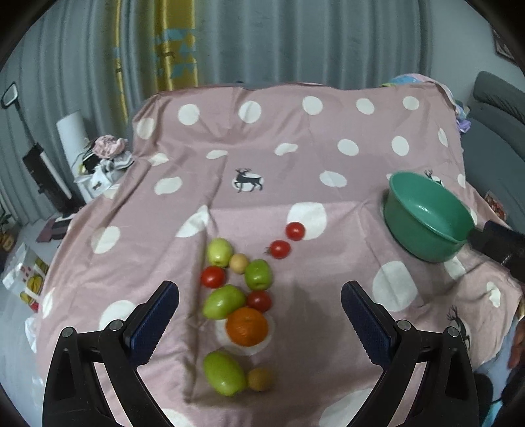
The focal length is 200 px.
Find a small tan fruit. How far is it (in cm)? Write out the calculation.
Position in the image: (238, 262)
Endpoints: (233, 272), (243, 254)
Apparent size = √((243 − 233)² + (272 − 254)²) = 21 px
Actual size ≈ 2.8 cm
Depth = focal length × actual size ÷ apparent size = 200 × 2.8 ÷ 21 = 26.7 cm
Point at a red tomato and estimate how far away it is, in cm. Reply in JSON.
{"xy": [259, 301], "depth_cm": 21.2}
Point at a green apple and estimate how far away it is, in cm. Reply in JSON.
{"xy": [224, 302], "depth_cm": 20.5}
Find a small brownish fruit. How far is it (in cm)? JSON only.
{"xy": [259, 379], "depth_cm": 14.6}
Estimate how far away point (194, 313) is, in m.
0.202
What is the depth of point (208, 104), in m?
0.521
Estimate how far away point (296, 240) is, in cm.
30.6
